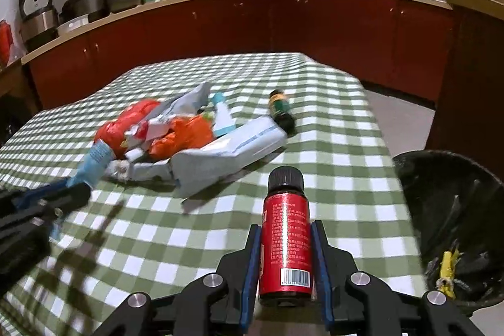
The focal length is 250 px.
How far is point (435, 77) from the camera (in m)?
1.403
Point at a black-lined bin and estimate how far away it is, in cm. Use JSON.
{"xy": [463, 222], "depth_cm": 29.4}
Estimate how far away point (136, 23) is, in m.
1.038
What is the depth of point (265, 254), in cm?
10.0
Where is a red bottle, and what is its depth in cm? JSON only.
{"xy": [286, 247], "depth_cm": 9.9}
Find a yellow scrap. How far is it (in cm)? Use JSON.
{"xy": [447, 270], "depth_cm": 26.2}
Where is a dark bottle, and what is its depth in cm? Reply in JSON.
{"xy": [282, 109], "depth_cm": 23.9}
